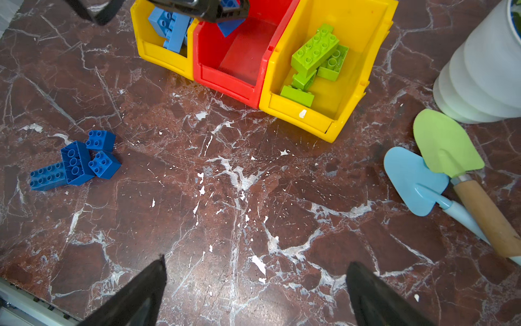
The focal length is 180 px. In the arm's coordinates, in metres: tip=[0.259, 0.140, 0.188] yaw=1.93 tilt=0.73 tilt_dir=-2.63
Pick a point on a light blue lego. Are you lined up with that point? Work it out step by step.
Light blue lego: pixel (160, 17)
Going straight down, the gripper lands at: (268, 234)
Offset right in the image ≈ -0.169 m
Offset up in the image ≈ 0.324 m
Image right, in the arm's axes = (cos(yaw), sin(yaw)) = (cos(1.93), sin(1.93)) = (-0.352, 0.936)
Image up, in the arm's axes = (-sin(yaw), cos(yaw)) = (-0.936, -0.352)
Move = offset right × image right + offset up × image up = -0.169 × (-0.352, 0.936) + 0.324 × (-0.936, -0.352) = (-0.244, -0.272) m
Target = tip + move = (0.259, 0.140) + (-0.244, -0.272) = (0.015, -0.132) m
Distance to move = √((-0.244)² + (-0.272)²) = 0.365 m
Lined up (within 0.02 m)? 0.365 ≥ 0.02, so no
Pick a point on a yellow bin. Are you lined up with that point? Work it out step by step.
Yellow bin: pixel (361, 19)
Going straight down, the gripper lands at: (268, 234)
Offset right in the image ≈ 0.144 m
Offset up in the image ≈ 0.282 m
Image right, in the arm's axes = (cos(yaw), sin(yaw)) = (cos(1.93), sin(1.93)) = (-0.352, 0.936)
Image up, in the arm's axes = (-sin(yaw), cos(yaw)) = (-0.936, -0.352)
Move = offset right × image right + offset up × image up = 0.144 × (-0.352, 0.936) + 0.282 × (-0.936, -0.352) = (-0.315, 0.036) m
Target = tip + move = (0.259, 0.140) + (-0.315, 0.036) = (-0.056, 0.176) m
Distance to move = √((-0.315)² + 0.036²) = 0.317 m
Lined up (within 0.02 m)? 0.317 ≥ 0.02, so no
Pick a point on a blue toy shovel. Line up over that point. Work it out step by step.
Blue toy shovel: pixel (420, 186)
Going straight down, the gripper lands at: (268, 234)
Offset right in the image ≈ 0.211 m
Offset up in the image ≈ 0.061 m
Image right, in the arm's axes = (cos(yaw), sin(yaw)) = (cos(1.93), sin(1.93)) = (-0.352, 0.936)
Image up, in the arm's axes = (-sin(yaw), cos(yaw)) = (-0.936, -0.352)
Move = offset right × image right + offset up × image up = 0.211 × (-0.352, 0.936) + 0.061 × (-0.936, -0.352) = (-0.131, 0.176) m
Target = tip + move = (0.259, 0.140) + (-0.131, 0.176) = (0.128, 0.316) m
Distance to move = √((-0.131)² + 0.176²) = 0.219 m
Lined up already (within 0.02 m)? 0.219 ≥ 0.02, so no
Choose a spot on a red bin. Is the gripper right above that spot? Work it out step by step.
Red bin: pixel (230, 60)
Going straight down, the gripper lands at: (268, 234)
Offset right in the image ≈ -0.062 m
Offset up in the image ≈ 0.282 m
Image right, in the arm's axes = (cos(yaw), sin(yaw)) = (cos(1.93), sin(1.93)) = (-0.352, 0.936)
Image up, in the arm's axes = (-sin(yaw), cos(yaw)) = (-0.936, -0.352)
Move = offset right × image right + offset up × image up = -0.062 × (-0.352, 0.936) + 0.282 × (-0.936, -0.352) = (-0.242, -0.157) m
Target = tip + move = (0.259, 0.140) + (-0.242, -0.157) = (0.017, -0.017) m
Distance to move = √((-0.242)² + (-0.157)²) = 0.288 m
Lined up (within 0.02 m)? 0.288 ≥ 0.02, so no
